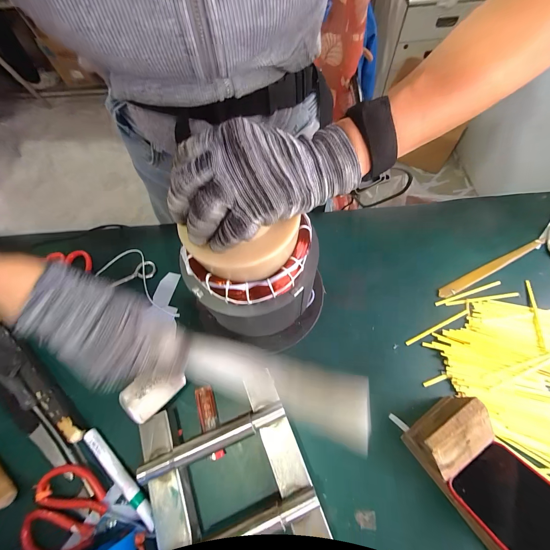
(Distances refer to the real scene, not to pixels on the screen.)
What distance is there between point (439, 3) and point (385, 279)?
143.9cm

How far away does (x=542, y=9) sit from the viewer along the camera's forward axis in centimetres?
17.2

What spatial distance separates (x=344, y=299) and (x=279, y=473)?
0.792ft

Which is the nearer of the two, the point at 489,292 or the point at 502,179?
the point at 489,292

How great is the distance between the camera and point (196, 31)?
0.556 feet

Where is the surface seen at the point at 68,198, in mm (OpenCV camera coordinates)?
(-1248, -461, 1577)

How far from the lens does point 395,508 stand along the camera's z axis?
29.8 cm

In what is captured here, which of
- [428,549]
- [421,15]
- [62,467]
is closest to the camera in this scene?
[428,549]

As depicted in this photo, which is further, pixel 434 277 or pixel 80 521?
pixel 434 277

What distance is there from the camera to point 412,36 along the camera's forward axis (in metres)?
1.195

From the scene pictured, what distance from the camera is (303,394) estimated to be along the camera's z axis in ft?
0.662

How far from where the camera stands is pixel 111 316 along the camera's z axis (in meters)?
0.210

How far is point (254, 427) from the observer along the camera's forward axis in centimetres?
30.6

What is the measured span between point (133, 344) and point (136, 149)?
308mm

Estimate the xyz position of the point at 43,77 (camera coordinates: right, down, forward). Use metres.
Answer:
(-1.720, -1.470, 1.944)

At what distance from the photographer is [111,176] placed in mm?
1774

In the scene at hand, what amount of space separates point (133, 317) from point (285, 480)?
246mm

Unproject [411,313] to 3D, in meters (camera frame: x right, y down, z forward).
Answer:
(0.206, 0.058, 0.394)

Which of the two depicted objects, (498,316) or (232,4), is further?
(498,316)

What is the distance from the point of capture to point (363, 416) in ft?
0.618

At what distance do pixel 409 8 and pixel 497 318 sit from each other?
4.918 ft

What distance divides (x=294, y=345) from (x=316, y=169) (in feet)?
0.824

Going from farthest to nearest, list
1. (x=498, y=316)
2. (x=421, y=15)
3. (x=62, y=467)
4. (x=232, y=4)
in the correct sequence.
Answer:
1. (x=421, y=15)
2. (x=498, y=316)
3. (x=62, y=467)
4. (x=232, y=4)
